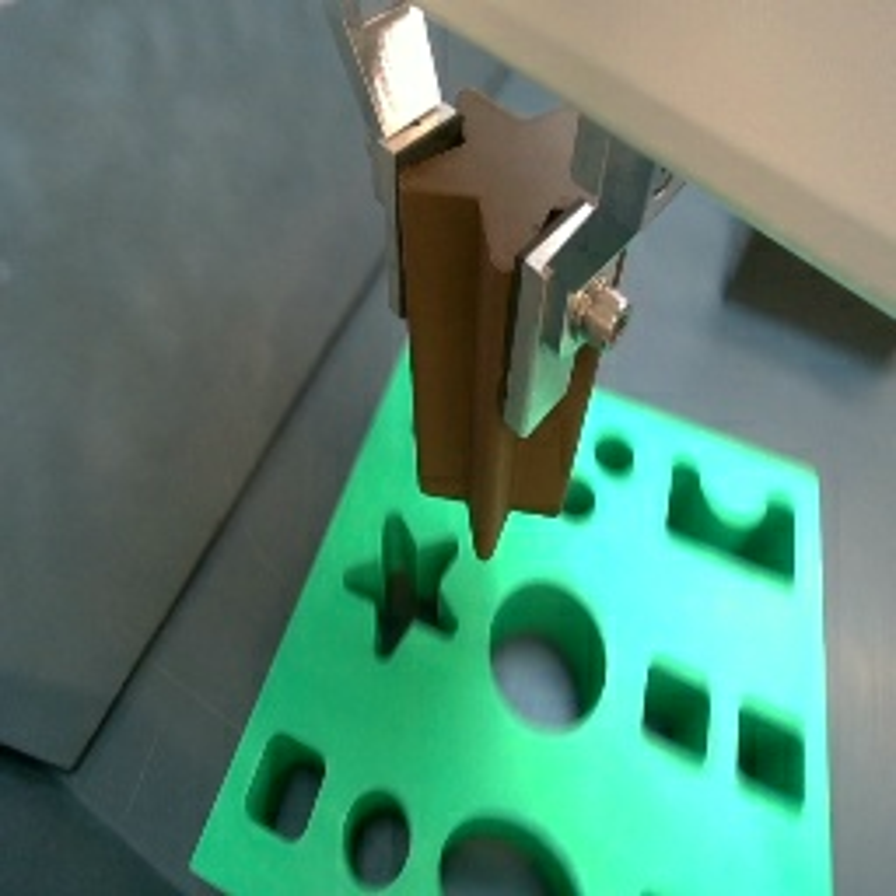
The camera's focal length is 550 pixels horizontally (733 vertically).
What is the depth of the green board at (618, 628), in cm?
25.0
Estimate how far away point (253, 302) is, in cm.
33.8
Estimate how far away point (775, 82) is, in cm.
6.2
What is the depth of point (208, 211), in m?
0.322
